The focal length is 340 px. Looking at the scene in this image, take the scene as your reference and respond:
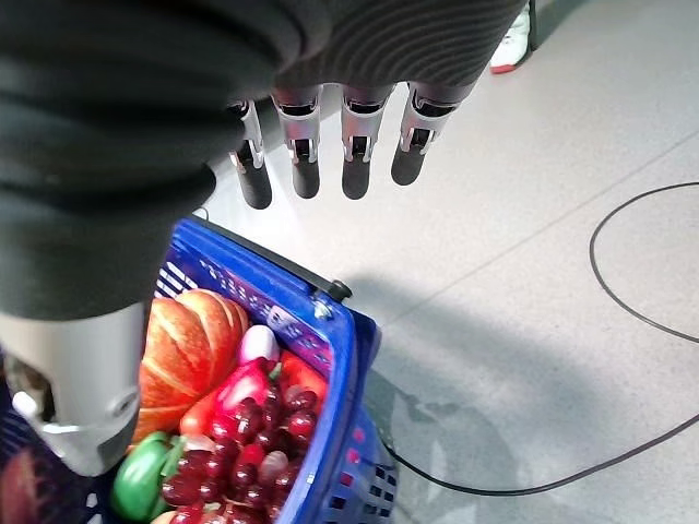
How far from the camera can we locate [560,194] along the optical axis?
0.803 meters

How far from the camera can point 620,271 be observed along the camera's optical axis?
2.135 ft

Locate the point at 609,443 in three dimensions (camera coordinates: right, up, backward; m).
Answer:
(0.398, -0.237, -0.495)

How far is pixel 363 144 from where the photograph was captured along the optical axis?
6.42 inches

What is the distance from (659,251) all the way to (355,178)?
2.427ft

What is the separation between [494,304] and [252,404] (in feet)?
1.838

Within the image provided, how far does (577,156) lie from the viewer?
84.1cm

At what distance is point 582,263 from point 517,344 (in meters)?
0.222

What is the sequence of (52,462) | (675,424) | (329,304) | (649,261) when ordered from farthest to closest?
1. (649,261)
2. (675,424)
3. (52,462)
4. (329,304)

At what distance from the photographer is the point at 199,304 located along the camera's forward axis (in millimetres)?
449

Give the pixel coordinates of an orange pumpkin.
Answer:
(185,349)

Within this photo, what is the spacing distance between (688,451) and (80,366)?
67.7cm

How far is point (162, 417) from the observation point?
1.244ft

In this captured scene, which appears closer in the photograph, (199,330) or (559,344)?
(199,330)

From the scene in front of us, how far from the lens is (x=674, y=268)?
610 millimetres

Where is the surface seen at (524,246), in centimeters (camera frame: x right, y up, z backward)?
(42.7, 6.9, -76.7)

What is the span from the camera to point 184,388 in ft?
1.279

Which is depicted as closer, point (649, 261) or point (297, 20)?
point (297, 20)
